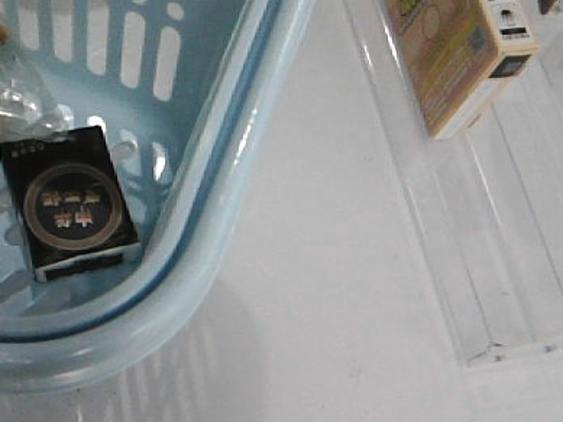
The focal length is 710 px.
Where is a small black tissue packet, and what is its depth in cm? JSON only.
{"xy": [61, 178], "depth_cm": 37.0}
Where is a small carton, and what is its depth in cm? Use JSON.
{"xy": [463, 39], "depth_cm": 39.6}
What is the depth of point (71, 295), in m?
0.37
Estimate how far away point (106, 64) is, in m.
0.39
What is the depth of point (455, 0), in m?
0.40
